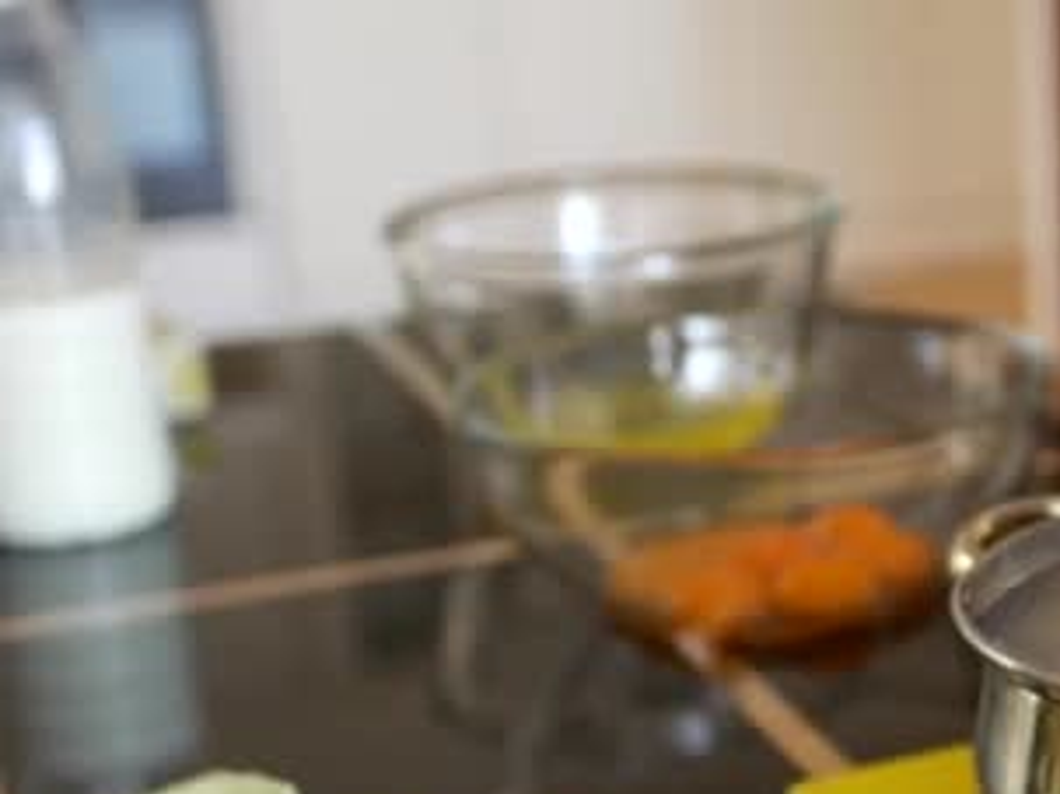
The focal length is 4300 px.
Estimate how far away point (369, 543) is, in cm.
173.0
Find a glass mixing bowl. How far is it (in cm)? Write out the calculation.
Location: (757, 463)
Opposite edges: (477, 477), (1030, 449)
Apparent span = sqrt((1030 - 477)**2 + (477 - 449)**2) = 554 px
Actual span ~ 21.0 cm
Depth = focal length * actual span / apparent span = 4300 * 21.0 / 554 = 163.0 cm
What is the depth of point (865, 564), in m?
1.58
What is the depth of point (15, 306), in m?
1.74
